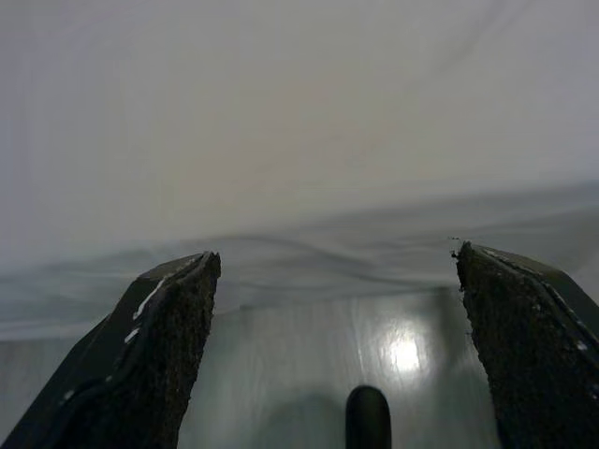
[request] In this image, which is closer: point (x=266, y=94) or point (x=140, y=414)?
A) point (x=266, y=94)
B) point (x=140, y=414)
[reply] B
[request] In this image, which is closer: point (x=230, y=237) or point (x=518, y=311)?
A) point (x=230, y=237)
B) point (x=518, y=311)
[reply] B
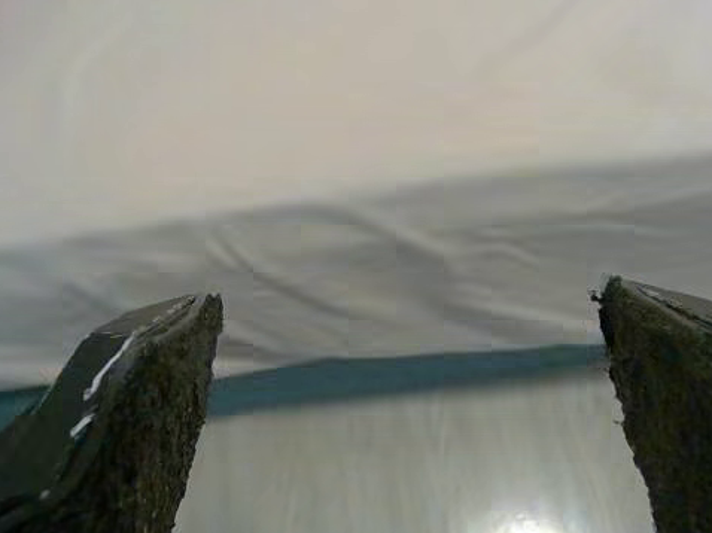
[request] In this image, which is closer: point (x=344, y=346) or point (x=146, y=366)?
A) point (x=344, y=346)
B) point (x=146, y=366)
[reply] B
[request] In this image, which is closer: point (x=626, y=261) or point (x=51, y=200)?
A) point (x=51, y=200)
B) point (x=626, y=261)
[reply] A
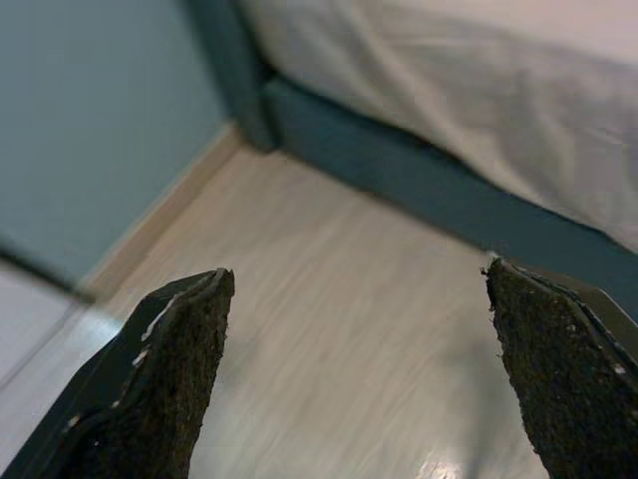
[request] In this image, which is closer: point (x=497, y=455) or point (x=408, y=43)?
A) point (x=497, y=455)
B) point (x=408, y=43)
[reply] B
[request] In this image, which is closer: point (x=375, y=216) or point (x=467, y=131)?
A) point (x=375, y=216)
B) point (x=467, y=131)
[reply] B
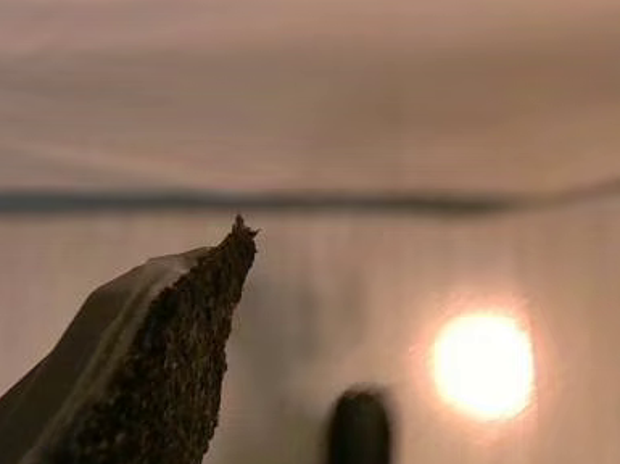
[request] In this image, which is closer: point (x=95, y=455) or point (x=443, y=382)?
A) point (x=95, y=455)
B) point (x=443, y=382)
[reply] A
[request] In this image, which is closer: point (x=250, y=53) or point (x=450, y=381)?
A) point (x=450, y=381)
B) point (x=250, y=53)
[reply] B
